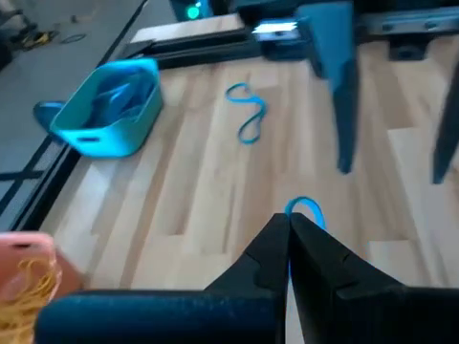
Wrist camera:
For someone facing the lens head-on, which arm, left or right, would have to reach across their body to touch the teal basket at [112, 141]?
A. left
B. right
A
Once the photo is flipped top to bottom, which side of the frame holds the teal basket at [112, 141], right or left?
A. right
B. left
B
